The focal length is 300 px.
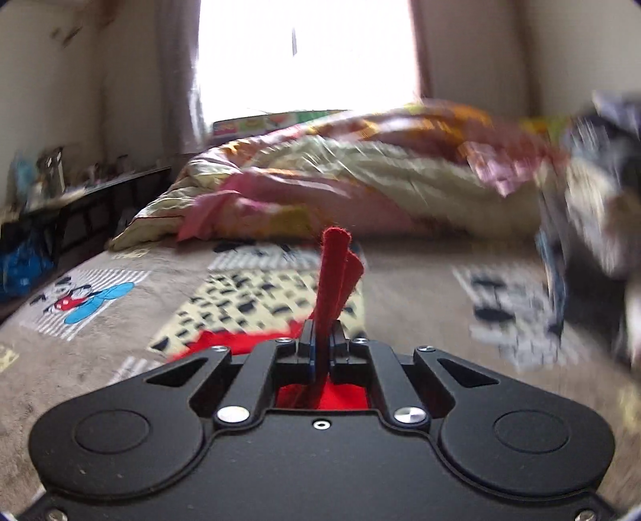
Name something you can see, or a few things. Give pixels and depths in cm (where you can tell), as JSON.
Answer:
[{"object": "bright window", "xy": [304, 56]}, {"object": "bed", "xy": [420, 280], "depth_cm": 49.1}, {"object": "folded strip", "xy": [336, 272]}, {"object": "dark shelf", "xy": [80, 200]}, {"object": "rumpled quilt", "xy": [340, 172], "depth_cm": 72.4}]

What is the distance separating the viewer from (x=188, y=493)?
38 millimetres

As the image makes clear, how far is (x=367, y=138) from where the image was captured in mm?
850

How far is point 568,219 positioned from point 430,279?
271 millimetres

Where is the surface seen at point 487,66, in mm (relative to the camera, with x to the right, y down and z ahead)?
(1003, -1165, 1326)

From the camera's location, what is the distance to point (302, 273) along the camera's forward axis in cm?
55.0

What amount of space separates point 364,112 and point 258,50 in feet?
3.42

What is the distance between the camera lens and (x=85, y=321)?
1.329 feet

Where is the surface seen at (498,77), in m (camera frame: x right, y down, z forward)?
(1.076, -1.107, 1.343)

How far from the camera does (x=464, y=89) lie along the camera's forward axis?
1406mm

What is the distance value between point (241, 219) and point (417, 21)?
1.58 meters

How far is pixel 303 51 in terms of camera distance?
146.1 centimetres

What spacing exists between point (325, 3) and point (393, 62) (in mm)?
581

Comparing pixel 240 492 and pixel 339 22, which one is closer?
pixel 240 492

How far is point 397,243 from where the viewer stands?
2.186ft

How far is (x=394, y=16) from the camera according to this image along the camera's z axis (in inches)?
52.00

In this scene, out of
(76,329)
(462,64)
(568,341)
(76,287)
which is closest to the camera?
(568,341)

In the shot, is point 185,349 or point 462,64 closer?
point 185,349
